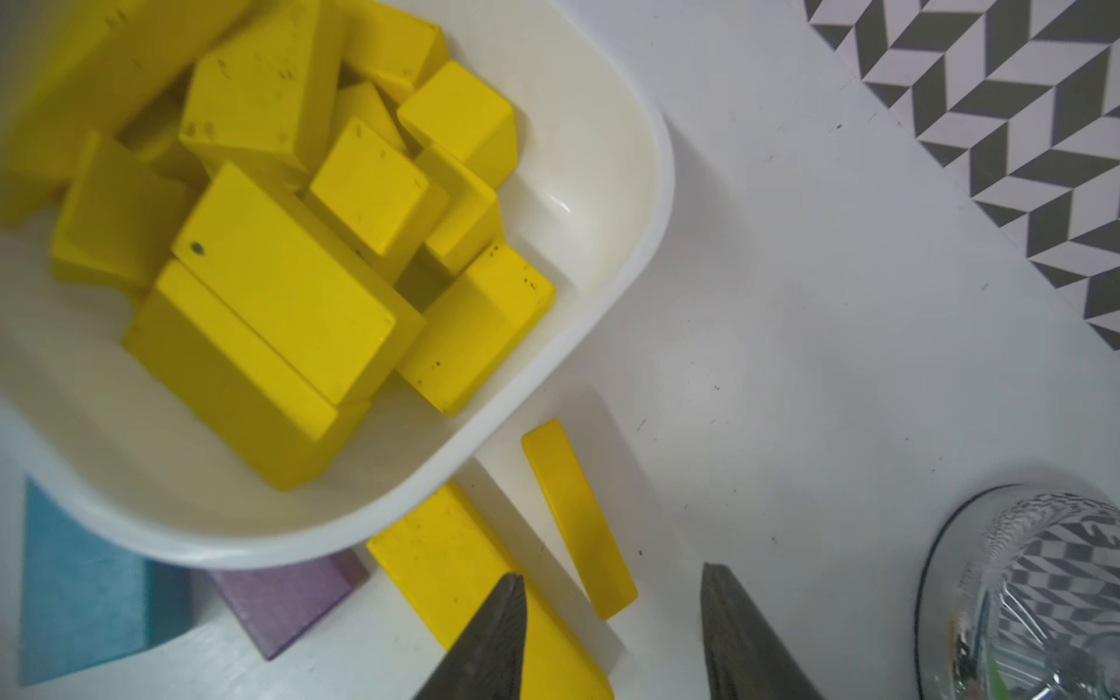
The Euclidean distance from the thin yellow strip at (576, 515) to the long flat yellow bar at (448, 557) measures 0.05m.
From the look of it, the thin yellow strip is 0.14m from the camera.
